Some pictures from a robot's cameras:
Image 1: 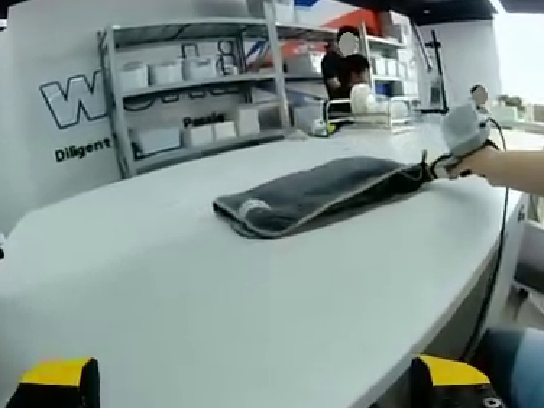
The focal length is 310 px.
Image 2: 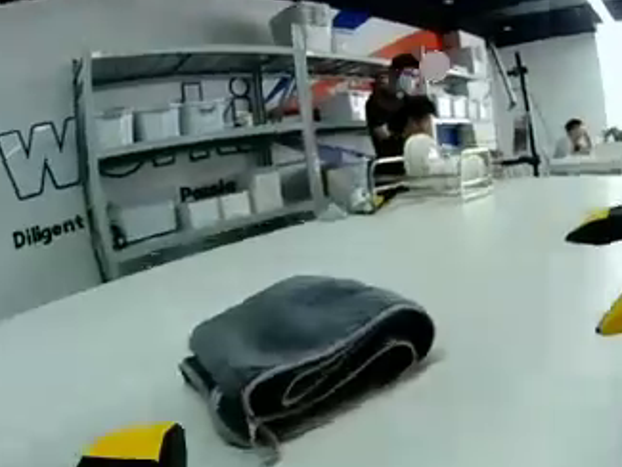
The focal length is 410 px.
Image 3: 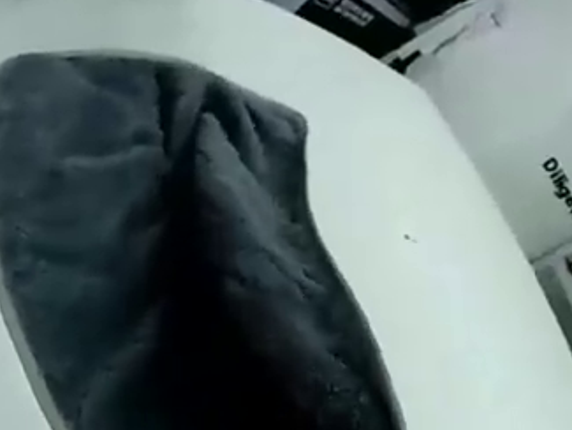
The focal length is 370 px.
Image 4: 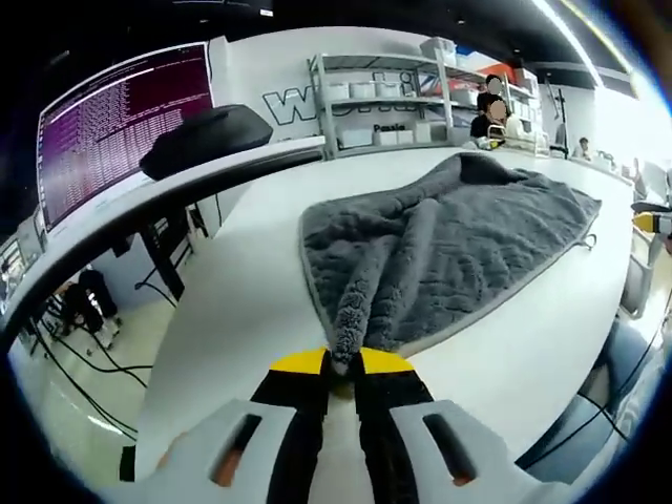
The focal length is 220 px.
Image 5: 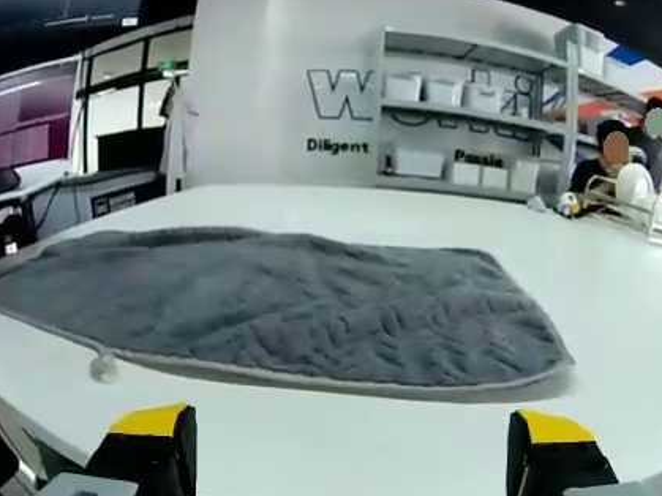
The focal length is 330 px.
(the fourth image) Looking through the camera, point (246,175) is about 0.12 metres away.
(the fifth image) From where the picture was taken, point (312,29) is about 2.57 metres away.
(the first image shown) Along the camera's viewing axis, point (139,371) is 0.19 metres out.
